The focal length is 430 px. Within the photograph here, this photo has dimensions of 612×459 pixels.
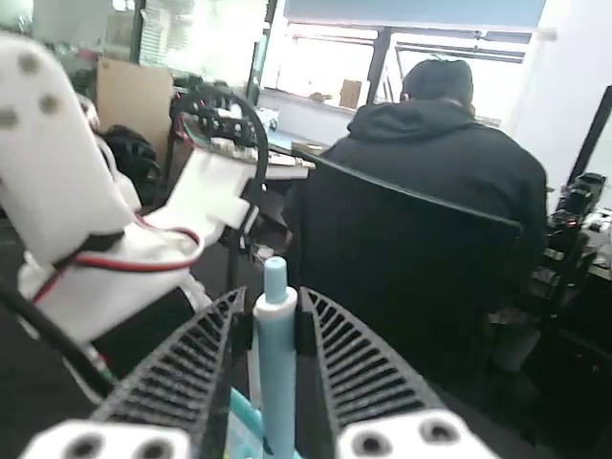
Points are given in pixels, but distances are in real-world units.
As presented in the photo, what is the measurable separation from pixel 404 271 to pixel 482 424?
30.7 centimetres

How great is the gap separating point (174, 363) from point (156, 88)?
2297 millimetres

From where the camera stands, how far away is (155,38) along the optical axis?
9.224 feet

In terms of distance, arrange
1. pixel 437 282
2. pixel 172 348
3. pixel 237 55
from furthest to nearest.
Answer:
pixel 237 55 > pixel 437 282 > pixel 172 348

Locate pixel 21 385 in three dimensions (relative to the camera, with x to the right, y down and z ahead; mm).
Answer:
(-243, 130, 358)

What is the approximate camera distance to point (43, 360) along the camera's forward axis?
1.270ft

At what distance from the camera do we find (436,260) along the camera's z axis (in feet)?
2.199

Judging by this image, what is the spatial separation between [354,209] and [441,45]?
2.410 metres

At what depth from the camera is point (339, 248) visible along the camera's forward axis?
757mm

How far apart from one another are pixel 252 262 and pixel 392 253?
0.227 metres

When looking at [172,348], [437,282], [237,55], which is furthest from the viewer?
[237,55]

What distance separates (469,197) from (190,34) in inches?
109.75

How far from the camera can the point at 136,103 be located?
2.105 metres

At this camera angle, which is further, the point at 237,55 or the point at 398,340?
the point at 237,55

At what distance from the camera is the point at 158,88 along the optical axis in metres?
2.145

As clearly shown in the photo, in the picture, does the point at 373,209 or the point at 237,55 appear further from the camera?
the point at 237,55

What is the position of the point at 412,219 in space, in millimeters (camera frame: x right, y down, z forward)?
(154, -16, 670)

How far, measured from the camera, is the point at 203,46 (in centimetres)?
299.9

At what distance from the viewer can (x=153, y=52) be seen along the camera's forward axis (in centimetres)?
282.7

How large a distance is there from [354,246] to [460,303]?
0.193 metres

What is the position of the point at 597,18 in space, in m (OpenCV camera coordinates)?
(1.441, -1.074, 2.180)

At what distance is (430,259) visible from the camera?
2.211ft
